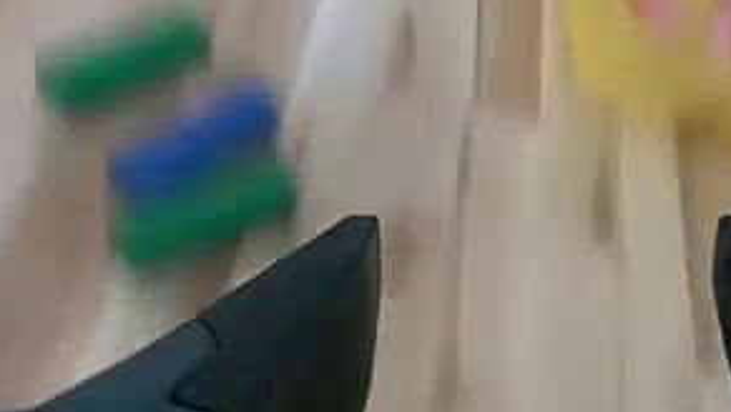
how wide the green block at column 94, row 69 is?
2.8 cm.
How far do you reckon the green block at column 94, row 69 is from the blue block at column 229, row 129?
6.1 cm.
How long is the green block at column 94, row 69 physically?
7.3 cm.
